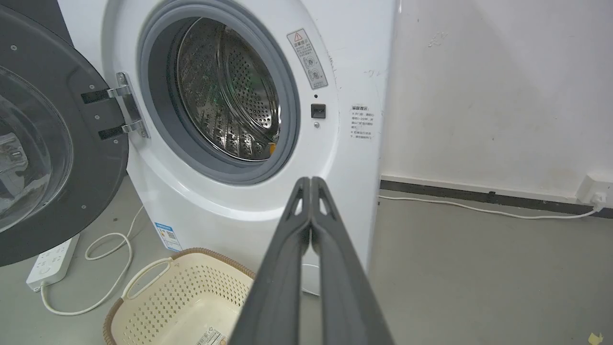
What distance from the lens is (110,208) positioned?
3.288 feet

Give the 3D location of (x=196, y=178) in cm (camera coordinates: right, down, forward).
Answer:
(-24.9, 1.8, 54.1)

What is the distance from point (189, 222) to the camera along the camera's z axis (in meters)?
0.608

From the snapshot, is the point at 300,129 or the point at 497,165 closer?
the point at 300,129

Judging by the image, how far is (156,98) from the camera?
1.569 feet

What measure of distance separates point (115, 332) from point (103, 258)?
1.517 feet

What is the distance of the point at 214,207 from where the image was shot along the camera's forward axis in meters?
0.553

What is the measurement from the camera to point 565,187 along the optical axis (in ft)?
2.403

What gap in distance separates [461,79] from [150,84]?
82.1 centimetres

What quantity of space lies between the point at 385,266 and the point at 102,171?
2.407ft

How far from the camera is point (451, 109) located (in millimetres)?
742

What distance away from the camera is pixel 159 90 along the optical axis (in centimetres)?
47.9

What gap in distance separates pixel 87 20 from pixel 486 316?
3.410 ft

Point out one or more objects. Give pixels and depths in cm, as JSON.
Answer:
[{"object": "power strip", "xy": [50, 260], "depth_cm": 72.5}]

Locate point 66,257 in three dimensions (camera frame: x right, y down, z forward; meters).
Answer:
(-0.786, 0.288, 0.744)

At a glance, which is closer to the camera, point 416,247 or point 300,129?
point 300,129

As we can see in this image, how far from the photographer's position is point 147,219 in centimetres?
91.9

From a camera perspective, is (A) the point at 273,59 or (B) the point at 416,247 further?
(B) the point at 416,247
